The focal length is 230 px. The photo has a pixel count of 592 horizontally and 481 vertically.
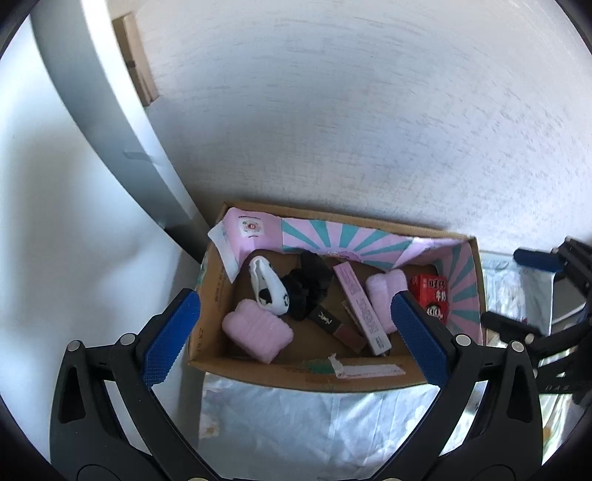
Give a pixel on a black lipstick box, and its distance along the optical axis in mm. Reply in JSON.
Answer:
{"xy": [326, 318], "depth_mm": 281}

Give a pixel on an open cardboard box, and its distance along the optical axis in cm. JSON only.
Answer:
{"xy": [296, 379], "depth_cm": 19.0}

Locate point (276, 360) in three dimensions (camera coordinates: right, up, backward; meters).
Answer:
(-0.026, -0.161, -0.262)

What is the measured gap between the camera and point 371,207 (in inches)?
9.57

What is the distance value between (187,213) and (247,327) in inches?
6.15

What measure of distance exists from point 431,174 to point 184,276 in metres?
0.31

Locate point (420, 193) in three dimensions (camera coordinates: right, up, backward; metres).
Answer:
(0.129, 0.044, -0.210)

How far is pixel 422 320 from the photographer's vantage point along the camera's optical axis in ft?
0.25

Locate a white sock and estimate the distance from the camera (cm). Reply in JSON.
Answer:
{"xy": [268, 287], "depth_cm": 27.3}

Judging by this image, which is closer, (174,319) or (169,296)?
(174,319)

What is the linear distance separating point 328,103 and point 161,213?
0.770ft

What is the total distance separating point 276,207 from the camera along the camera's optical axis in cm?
25.4

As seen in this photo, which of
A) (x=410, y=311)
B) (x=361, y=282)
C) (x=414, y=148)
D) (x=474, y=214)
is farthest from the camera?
(x=361, y=282)

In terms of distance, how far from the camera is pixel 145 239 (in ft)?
0.63

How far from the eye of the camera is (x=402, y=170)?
0.19 meters

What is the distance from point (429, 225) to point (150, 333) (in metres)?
0.29

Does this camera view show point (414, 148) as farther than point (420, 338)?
Yes

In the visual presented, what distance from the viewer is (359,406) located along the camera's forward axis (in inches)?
9.48

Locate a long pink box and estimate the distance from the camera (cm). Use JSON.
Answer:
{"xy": [363, 307], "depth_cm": 27.8}

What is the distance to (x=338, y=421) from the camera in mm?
231

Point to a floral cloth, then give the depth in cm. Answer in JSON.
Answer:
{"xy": [315, 426], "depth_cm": 22.8}

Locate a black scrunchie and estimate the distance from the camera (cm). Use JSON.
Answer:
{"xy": [309, 287], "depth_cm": 28.7}

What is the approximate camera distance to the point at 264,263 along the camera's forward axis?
0.949 ft
